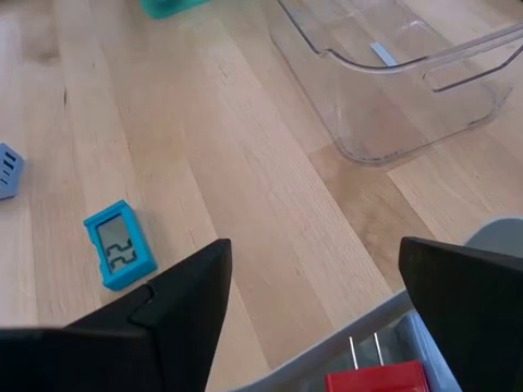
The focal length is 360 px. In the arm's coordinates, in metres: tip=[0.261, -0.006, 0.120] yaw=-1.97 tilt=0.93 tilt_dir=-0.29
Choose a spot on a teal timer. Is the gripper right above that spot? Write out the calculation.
Teal timer: at (128, 261)
Spot straight below the gripper: (335, 336)
Gap right in the image ~ -0.145 m
Gap up in the image ~ 0.052 m
Image right, in the arm's axes = (cos(yaw), sin(yaw)) = (cos(-1.97), sin(-1.97)) = (-0.389, -0.921)
Image up, in the arm's axes = (-sin(yaw), cos(yaw)) = (0.921, -0.389)
Move = gap right * image right + gap up * image up = -0.145 * (-0.389, -0.921) + 0.052 * (0.921, -0.389) = (0.104, 0.113) m
Goal = tip + move = (0.261, -0.006) + (0.104, 0.113) = (0.365, 0.107) m
Length of the move = sqrt(0.104**2 + 0.113**2) = 0.154 m
Lined up (within 0.02 m)? 0.154 >= 0.02, so no
